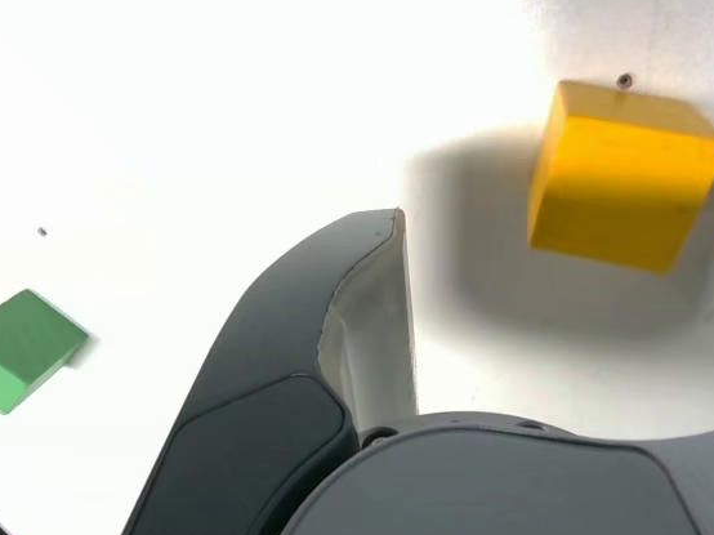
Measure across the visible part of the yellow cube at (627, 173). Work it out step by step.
Real size ≈ 5.1 cm
Edges: (610, 260), (643, 94)
Apparent size = √((643 − 610)² + (260 − 94)²) = 169 px
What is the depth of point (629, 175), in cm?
13.0
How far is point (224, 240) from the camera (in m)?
0.221
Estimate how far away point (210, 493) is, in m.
0.061
